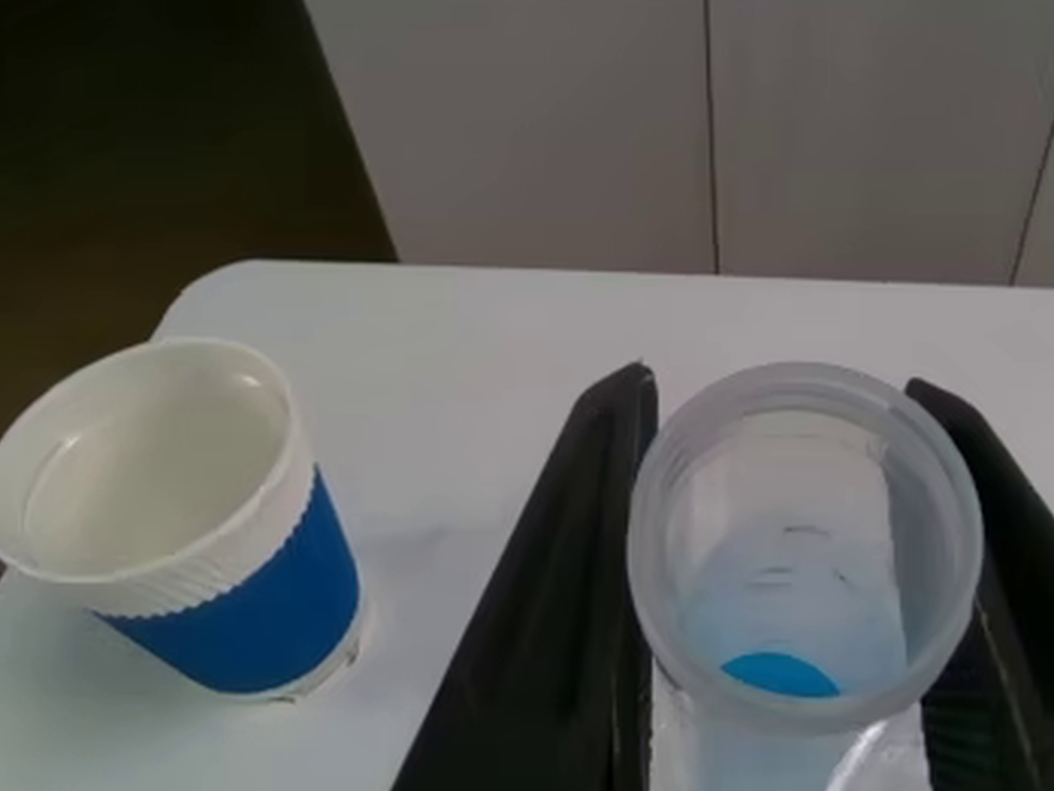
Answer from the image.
1. Give your best guess for how wide the blue-banded white cup near 182,523 is. Use centimetres.
The breadth of the blue-banded white cup near 182,523 is about 10.4 centimeters.
